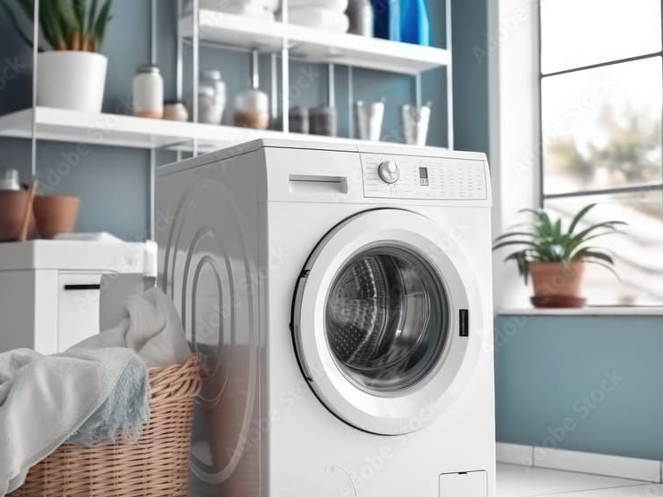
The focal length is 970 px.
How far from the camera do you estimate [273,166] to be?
80.5 inches

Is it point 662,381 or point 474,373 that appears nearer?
point 474,373

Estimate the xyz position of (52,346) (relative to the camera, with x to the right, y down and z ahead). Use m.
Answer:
(-0.80, 0.28, 2.80)

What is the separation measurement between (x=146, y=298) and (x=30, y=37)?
52.8 inches

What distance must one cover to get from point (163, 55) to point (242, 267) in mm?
1568

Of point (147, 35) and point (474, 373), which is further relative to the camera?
point (147, 35)

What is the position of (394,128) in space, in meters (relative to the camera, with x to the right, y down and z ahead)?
(0.26, -0.50, 4.03)

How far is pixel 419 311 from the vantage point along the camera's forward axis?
226cm

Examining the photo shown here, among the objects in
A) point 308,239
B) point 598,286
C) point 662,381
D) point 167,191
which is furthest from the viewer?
point 598,286

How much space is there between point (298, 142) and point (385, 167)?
0.68 ft

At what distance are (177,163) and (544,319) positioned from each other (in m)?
1.60

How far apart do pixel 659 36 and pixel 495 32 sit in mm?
640

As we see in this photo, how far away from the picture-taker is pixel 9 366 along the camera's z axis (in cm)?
201

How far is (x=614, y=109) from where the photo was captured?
3.69m

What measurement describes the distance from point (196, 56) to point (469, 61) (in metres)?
1.25

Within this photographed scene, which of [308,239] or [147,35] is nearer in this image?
[308,239]

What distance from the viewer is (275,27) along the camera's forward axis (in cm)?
339

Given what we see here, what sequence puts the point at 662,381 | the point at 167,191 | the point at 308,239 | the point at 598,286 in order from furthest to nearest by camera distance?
1. the point at 598,286
2. the point at 662,381
3. the point at 167,191
4. the point at 308,239

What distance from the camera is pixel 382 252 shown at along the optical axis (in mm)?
2191

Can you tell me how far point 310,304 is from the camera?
2.01 m

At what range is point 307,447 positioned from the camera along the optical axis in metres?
2.04

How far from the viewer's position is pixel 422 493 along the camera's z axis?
85.8 inches

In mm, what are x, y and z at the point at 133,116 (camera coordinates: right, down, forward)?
(-641, -427, 3147)
